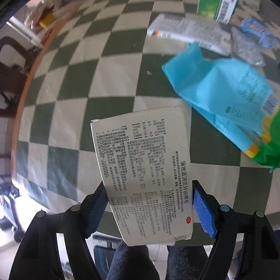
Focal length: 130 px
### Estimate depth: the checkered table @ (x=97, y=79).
Somewhere near 239mm.

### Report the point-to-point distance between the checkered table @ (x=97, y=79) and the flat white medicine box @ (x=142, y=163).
About 223mm apart.

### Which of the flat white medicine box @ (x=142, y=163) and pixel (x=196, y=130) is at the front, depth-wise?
The flat white medicine box @ (x=142, y=163) is closer to the camera.

